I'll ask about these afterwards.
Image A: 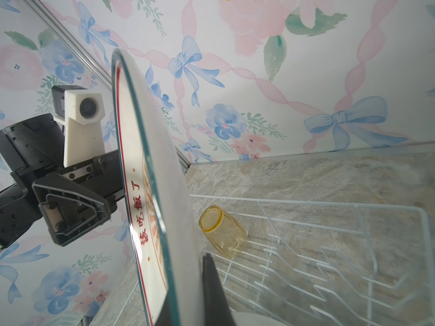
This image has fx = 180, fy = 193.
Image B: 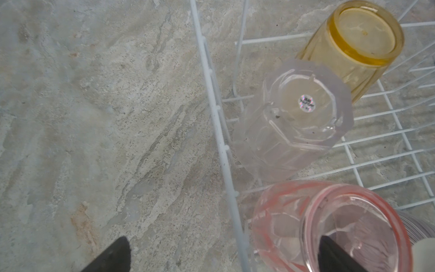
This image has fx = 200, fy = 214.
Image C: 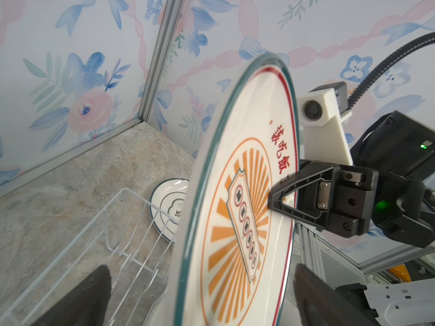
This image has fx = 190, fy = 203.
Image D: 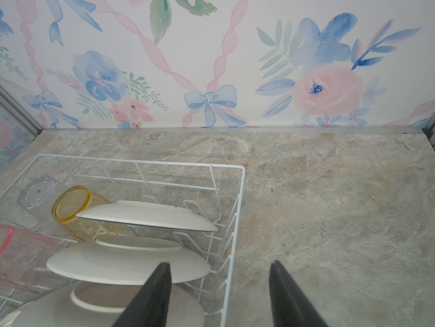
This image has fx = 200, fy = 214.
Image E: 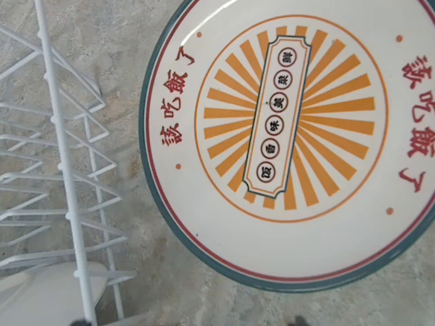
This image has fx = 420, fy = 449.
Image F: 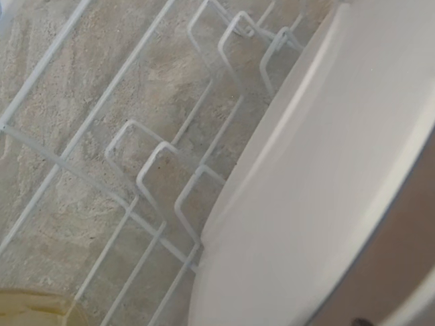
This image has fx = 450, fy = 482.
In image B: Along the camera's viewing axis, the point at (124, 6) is 29 centimeters out.
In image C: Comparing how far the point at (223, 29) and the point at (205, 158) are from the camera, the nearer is the point at (205, 158).
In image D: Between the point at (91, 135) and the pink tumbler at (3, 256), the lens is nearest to the pink tumbler at (3, 256).
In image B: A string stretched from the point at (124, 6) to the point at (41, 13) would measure 11 centimeters.
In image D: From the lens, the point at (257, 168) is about 45 centimeters away.
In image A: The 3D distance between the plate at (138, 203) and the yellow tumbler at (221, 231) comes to 24 centimeters.
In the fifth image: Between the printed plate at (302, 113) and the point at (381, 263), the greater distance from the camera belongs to the printed plate at (302, 113).
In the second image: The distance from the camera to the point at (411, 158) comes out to 25 centimeters.
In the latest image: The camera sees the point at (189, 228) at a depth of 30 centimeters.
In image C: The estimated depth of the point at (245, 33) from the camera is 53 centimeters.
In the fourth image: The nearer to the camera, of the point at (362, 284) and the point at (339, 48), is the point at (362, 284).
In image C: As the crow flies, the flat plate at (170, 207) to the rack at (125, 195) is 12 centimeters.
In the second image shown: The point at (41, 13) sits 28 centimeters from the camera.
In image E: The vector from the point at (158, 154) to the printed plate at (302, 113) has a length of 10 centimeters.
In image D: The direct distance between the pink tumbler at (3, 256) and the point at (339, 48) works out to 65 centimeters.
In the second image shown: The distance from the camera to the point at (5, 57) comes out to 25 centimeters.
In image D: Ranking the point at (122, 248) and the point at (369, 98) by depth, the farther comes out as the point at (369, 98).
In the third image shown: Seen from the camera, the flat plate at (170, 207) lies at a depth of 49 centimeters.
